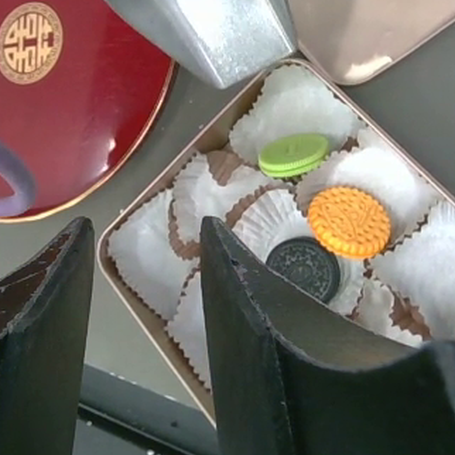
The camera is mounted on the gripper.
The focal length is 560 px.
As seen in the photo, from the gripper the orange cookie is off to the right.
The gripper lines up with the red plate near (x=48, y=71) by moving to the left.
In this shot, the vertical image direction of the red plate near (x=48, y=71) with respect to the orange cookie is up.
